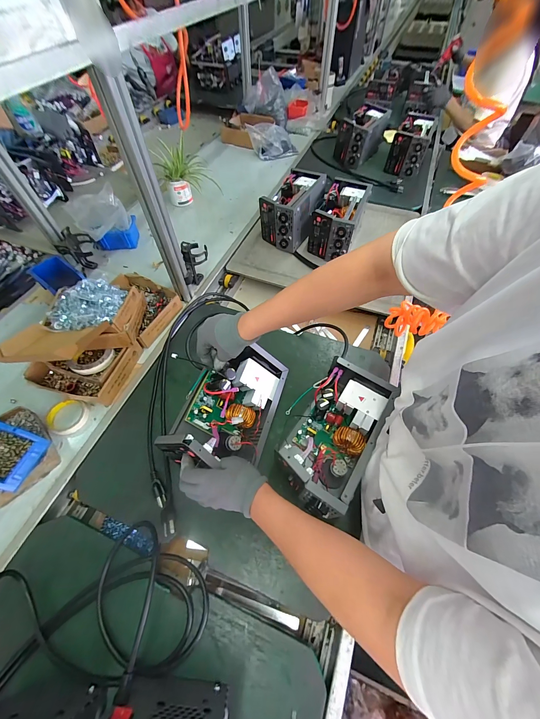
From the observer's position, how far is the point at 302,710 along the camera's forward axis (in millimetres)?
420

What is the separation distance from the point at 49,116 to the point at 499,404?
1660 mm

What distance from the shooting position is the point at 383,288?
0.373m

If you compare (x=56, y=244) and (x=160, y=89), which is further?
(x=160, y=89)

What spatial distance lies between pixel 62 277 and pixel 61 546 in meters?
0.746

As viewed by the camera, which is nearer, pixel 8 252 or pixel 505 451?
pixel 505 451

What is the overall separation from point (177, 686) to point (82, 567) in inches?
9.87

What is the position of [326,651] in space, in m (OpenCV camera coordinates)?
(0.101, 0.516, 0.488)

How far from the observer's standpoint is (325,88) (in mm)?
1627

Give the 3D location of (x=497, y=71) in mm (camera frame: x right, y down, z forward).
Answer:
(1077, -1369, 1310)

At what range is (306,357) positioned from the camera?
29.74 inches

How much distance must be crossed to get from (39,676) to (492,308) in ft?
2.639

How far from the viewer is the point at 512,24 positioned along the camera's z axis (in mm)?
1382

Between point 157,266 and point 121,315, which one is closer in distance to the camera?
point 121,315

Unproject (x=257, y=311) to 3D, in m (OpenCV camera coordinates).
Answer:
(-0.019, -0.077, 0.439)

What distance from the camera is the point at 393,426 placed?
39.2 centimetres

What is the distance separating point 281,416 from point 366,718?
2.381ft

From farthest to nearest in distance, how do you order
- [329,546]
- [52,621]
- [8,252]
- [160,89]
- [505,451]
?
[160,89], [8,252], [52,621], [329,546], [505,451]

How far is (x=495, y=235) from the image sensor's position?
0.753 ft

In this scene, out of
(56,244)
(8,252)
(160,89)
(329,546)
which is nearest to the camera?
(329,546)

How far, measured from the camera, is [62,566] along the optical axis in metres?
0.503

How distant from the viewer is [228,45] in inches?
67.26

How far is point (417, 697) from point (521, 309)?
0.318m
